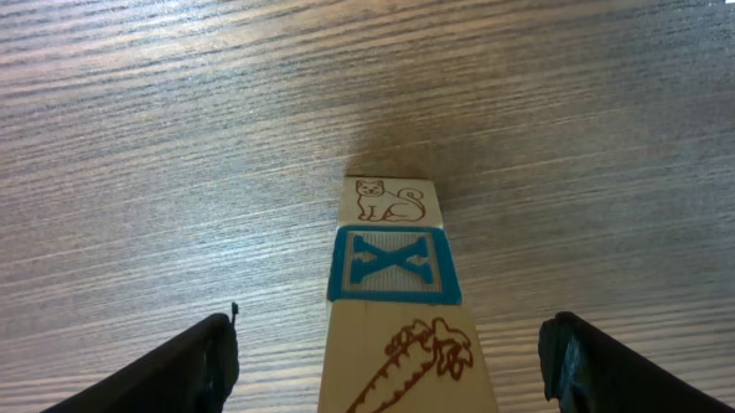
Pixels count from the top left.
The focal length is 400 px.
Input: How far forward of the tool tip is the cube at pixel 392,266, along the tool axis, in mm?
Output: 13 mm
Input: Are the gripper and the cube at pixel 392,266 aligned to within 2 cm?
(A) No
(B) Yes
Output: (B)
